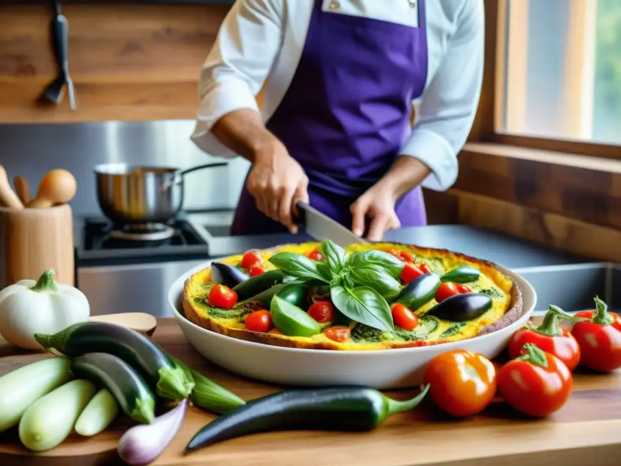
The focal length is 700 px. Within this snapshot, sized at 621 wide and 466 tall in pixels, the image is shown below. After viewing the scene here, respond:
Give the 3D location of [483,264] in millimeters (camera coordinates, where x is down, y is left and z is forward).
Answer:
(46, -253, 1022)

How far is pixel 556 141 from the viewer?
205cm

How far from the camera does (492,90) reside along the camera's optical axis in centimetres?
245

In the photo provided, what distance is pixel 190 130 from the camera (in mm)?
2414

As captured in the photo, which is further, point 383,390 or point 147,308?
point 147,308

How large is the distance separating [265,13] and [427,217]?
4.07 ft

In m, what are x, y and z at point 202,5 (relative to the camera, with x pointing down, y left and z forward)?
(-0.76, 0.36, 2.32)

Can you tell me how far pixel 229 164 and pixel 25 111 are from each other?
70cm

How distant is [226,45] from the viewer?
155cm

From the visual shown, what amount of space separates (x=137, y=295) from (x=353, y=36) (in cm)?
75

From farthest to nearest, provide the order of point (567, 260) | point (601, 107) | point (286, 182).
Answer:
1. point (601, 107)
2. point (567, 260)
3. point (286, 182)

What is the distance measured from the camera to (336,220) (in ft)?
5.42

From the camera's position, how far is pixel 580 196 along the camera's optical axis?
1687 millimetres

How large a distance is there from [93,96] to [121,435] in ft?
6.11

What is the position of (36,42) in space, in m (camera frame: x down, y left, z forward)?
(-0.60, 0.87, 2.21)

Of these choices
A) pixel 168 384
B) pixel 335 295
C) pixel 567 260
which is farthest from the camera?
pixel 567 260

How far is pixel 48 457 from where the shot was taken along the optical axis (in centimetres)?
60

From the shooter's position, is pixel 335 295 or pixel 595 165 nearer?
pixel 335 295

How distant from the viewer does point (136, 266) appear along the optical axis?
1.49m

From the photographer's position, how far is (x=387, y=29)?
1586 millimetres

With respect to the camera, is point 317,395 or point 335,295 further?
point 335,295

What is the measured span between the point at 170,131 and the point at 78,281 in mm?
1043

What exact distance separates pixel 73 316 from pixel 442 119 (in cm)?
115
